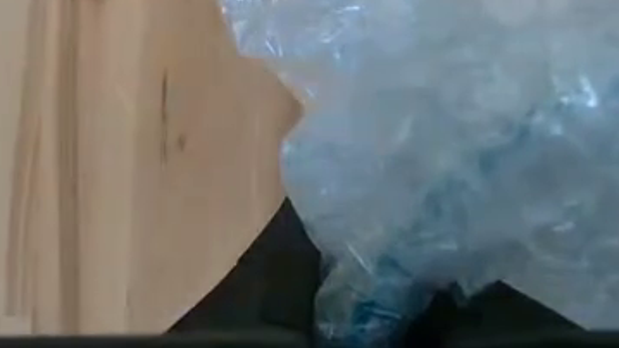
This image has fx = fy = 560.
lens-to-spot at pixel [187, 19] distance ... 25.6 cm
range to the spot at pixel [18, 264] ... 25.7 cm
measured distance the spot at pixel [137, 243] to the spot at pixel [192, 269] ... 2.8 cm
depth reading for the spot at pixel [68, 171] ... 25.6 cm
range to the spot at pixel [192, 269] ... 26.6 cm
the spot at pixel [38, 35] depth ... 25.0 cm
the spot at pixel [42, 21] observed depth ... 24.9 cm
